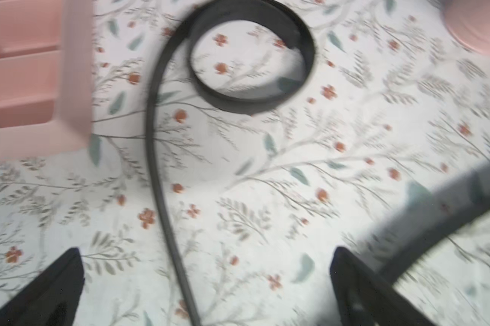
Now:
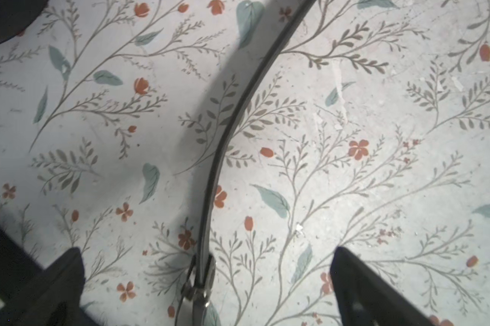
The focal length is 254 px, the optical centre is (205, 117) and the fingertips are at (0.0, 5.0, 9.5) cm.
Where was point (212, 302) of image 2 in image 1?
out of view
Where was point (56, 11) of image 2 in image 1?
[280, 115]
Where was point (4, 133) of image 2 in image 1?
[209, 169]
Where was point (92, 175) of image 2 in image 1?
[260, 237]
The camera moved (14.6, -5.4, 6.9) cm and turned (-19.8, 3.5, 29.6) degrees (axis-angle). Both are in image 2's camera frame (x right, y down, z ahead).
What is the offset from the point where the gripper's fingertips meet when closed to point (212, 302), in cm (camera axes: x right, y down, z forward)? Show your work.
Same point in image 1: out of view, so can't triangulate
Depth ~ 18.2 cm
Right of the camera ~ 0.5 cm
Down from the camera ~ 12.5 cm
From the fingertips = (right, down, depth) - fingertips = (0.5, 12.5, 18.2) - (0.0, 5.0, 9.5) = (0.5, 7.5, 8.7) cm
Between the fingers? no
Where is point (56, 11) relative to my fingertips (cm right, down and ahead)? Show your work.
Same point in image 1: (280, 115)
Lens distortion: small
Corrected for the turn = (280, 115) rotated by (19.8, -3.5, -29.6) degrees = (235, -9)
Parallax in x = 235 - 56 = 179 px
Pixels from centre = 235 - 205 = 30 px
Depth = (focal length * move right - pixels from centre * move ahead) / parallax = (254 * 14.6 - 30 * 6.9) / 179 = (3708.4 - 207) / 179 = 3501.4 / 179 = 19.6 cm
Right of the camera ~ -11.5 cm
Down from the camera ~ -7.6 cm
From the fingertips = (right, down, depth) - fingertips = (-11.5, -7.6, 19.6) - (0.0, 5.0, 9.5) = (-11.5, -12.6, 10.1) cm
Between the fingers? no
